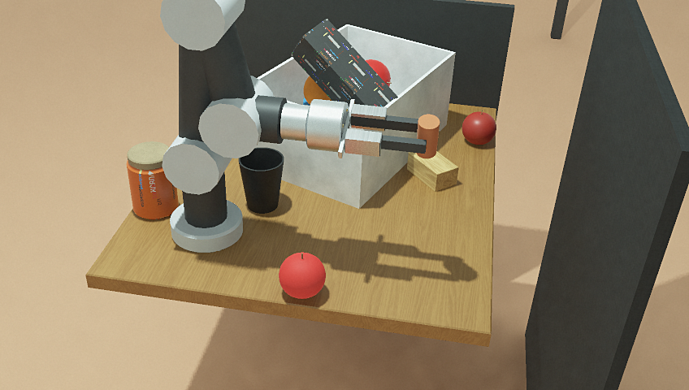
<question>Give me the range from the camera to the cup seen at <263, 180>. Answer in m.</question>
<answer>1.32</answer>
<question>Between the block seen at <433, 171> and the cylinder seen at <428, 134>, which is further from where the shot was taken?</question>
<answer>block</answer>
<question>How far away from the viewer does the box seen at <340, 68> sit (m)?</question>
<answer>1.36</answer>
<question>what depth is the spot at <148, 309> at
Answer in m.</question>
<answer>2.14</answer>
<question>How much distance separates the camera from the spot at <186, 96> (m)?</question>
<answer>1.14</answer>
<question>What's the camera's distance to the spot at <363, 167> (m)?</question>
<answer>1.35</answer>
